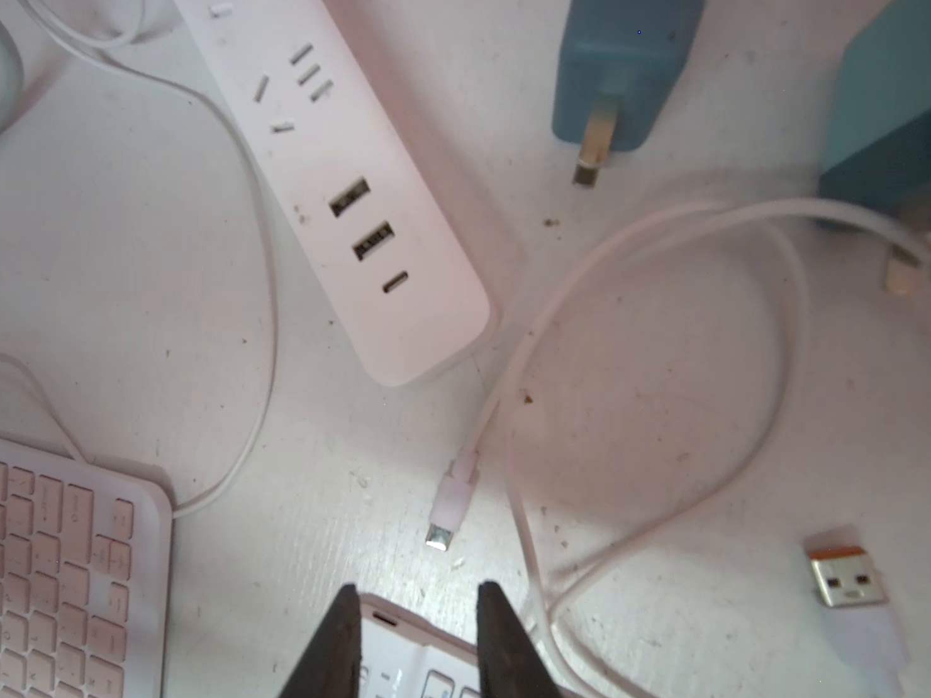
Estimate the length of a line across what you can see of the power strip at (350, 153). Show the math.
Physical span ≈ 4.0 cm
Edge pixels: (274, 194), (394, 130)
Span in pixels = √((394 − 274)² + (194 − 130)²) = 136 px
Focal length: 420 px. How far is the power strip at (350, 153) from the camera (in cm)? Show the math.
Distance = focal length × physical span / span in pixels = 420 × 4.0 / 136 = 12.4 cm
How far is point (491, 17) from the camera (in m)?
0.14
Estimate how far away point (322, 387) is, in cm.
15.4
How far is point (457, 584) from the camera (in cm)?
14.4
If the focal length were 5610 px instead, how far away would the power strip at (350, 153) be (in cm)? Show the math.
Distance = focal length × physical span / span in pixels = 5610 × 4.0 / 136 = 165.0 cm
